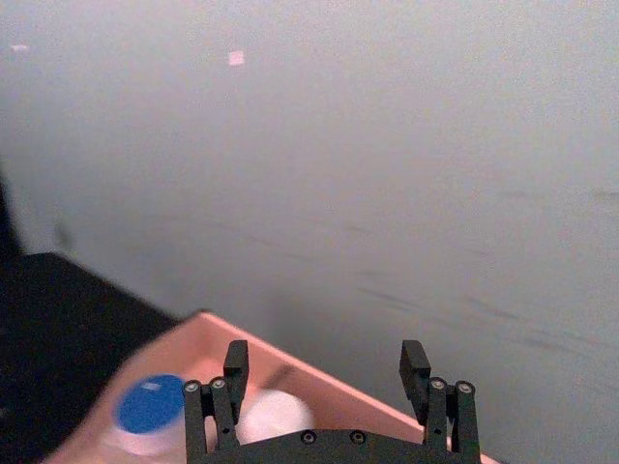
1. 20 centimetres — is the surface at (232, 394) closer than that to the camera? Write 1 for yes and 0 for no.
1
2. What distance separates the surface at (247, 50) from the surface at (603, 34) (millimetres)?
approximately 261 millimetres
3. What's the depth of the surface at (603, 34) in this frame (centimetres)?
approximately 21 centimetres
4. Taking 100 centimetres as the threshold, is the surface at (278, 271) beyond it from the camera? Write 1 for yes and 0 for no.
0
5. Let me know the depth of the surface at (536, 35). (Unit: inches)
approximately 9 inches
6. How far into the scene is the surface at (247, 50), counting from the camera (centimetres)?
approximately 34 centimetres
